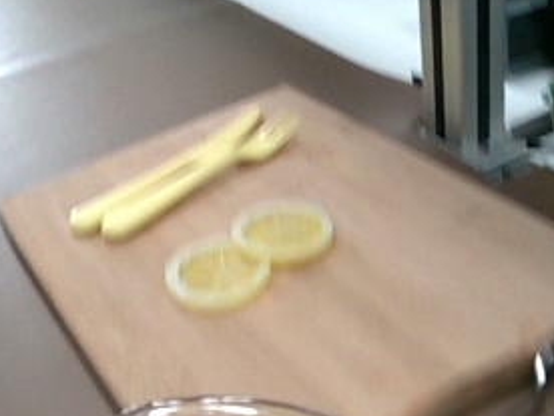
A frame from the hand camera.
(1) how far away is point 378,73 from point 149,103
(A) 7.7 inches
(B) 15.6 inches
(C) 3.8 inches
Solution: A
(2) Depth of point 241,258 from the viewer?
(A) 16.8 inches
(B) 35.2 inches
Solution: A
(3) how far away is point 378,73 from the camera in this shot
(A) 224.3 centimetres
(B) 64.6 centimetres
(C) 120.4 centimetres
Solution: B
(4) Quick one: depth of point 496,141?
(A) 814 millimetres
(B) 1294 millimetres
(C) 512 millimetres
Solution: C
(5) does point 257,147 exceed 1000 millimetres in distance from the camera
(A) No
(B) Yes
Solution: A
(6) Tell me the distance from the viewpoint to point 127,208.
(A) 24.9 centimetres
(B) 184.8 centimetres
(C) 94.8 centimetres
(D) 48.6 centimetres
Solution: D
